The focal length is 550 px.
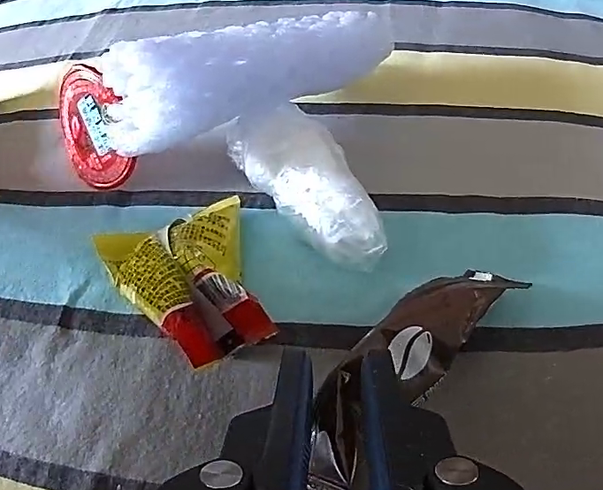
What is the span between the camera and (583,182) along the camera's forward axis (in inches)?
7.08

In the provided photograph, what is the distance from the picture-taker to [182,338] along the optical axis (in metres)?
0.130

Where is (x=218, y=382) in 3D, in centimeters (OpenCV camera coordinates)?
(-2.3, 3.7, 14.4)

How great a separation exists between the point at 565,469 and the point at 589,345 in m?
0.039

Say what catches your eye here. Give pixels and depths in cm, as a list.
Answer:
- white knitted cloth (238, 75): 16.4 cm
- red round lid (86, 132): 18.6 cm

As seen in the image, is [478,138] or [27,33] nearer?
[478,138]

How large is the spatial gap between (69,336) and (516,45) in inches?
9.23

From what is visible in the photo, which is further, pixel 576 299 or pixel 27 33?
pixel 27 33

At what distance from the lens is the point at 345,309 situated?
0.513ft

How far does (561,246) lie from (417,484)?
115 mm

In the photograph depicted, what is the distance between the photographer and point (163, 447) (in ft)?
0.437

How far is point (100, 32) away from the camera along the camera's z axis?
27.9 cm

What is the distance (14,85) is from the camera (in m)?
0.253

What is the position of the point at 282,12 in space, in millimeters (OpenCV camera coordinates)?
(-11, -124, 274)

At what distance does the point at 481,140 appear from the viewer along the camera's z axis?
0.198 meters

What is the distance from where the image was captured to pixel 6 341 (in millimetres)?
156

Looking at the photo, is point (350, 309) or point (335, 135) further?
point (335, 135)

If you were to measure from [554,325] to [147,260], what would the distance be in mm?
117
